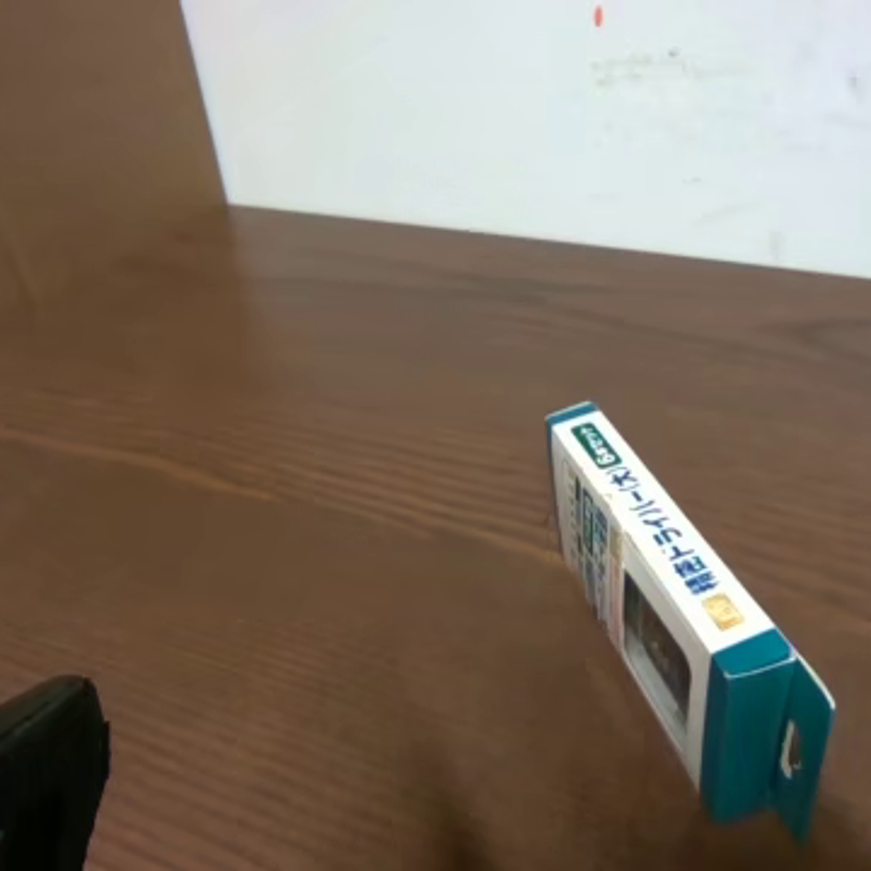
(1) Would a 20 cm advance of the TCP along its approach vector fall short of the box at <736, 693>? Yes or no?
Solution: no
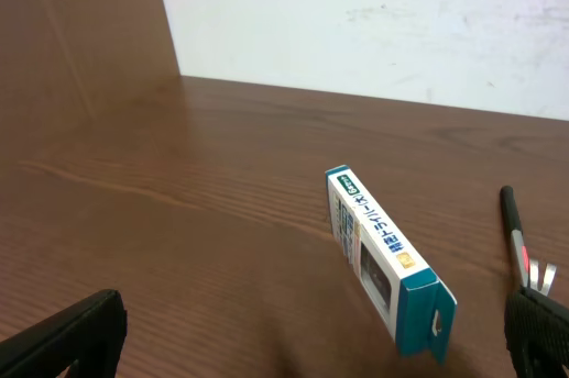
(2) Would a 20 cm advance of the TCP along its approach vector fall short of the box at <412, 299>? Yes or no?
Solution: no
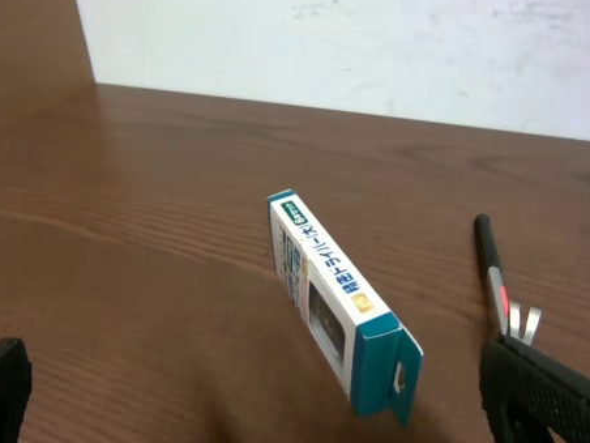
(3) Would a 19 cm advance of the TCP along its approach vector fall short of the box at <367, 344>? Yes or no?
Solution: no
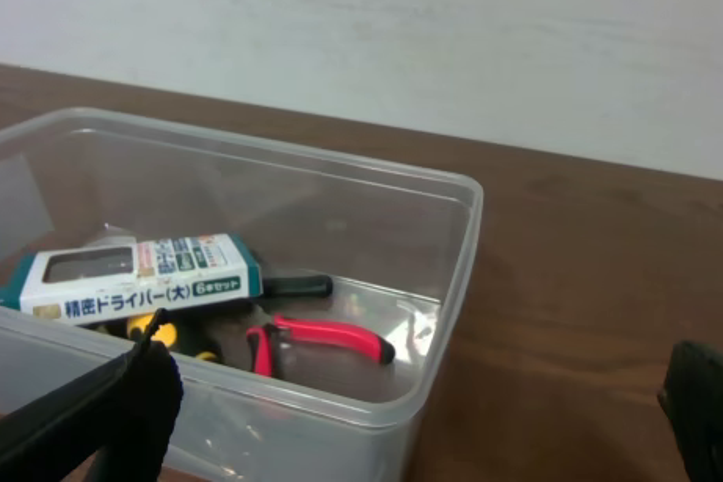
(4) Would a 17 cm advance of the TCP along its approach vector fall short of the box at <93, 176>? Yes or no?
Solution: yes
